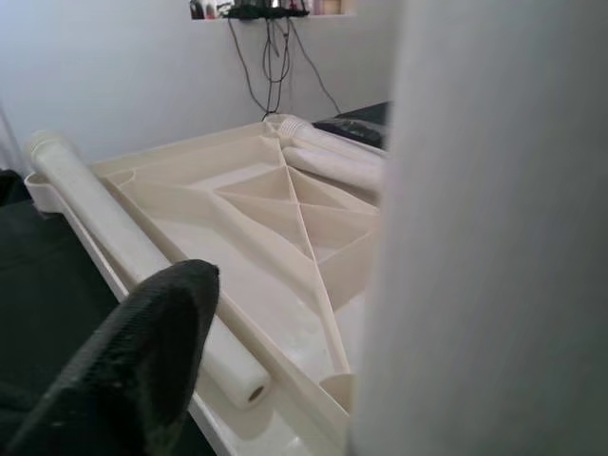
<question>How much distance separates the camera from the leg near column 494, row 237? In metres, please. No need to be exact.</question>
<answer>Depth: 0.07 metres.</answer>
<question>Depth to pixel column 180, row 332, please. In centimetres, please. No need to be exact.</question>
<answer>Estimated at 8 centimetres.</answer>
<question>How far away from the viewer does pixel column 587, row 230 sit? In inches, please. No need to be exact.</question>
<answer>4 inches from the camera.</answer>
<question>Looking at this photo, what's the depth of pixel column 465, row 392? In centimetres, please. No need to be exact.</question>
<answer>Somewhere near 8 centimetres.</answer>
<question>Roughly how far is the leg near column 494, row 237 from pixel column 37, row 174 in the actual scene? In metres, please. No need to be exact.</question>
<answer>My estimate is 0.43 metres.</answer>
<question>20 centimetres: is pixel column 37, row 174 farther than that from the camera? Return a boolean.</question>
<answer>true</answer>
